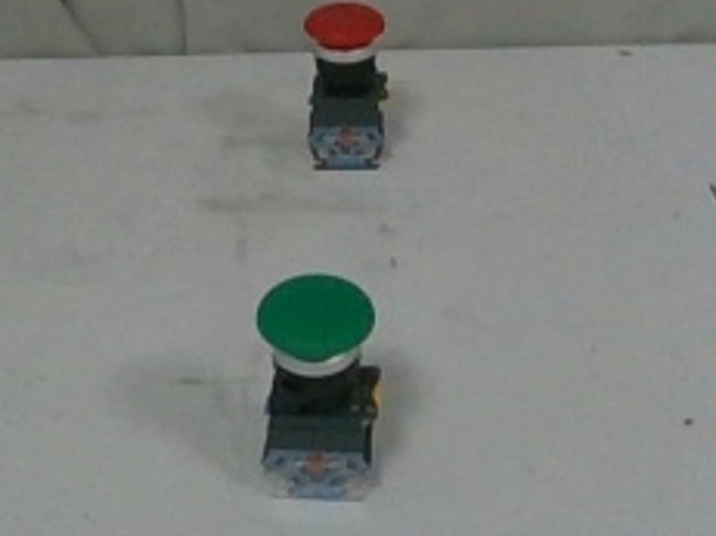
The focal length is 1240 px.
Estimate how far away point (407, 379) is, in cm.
47.8
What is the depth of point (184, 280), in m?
0.537
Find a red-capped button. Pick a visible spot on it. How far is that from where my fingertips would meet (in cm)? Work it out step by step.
Where the fingertips would meet: pixel (396, 400), depth ≈ 10.0 cm
Red-capped button: pixel (342, 29), depth ≈ 57.4 cm
Forward = object depth − fingertip depth = 57.4 − 10.0 = 47.4 cm
Right of the fingertips ≈ 1.2 cm
Down from the fingertips ≈ -6.6 cm
Total distance = √(forward² + right² + down²) = √(47.4² + 1.2² + (-6.6)²) = 47.9 cm
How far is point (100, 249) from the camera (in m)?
0.556
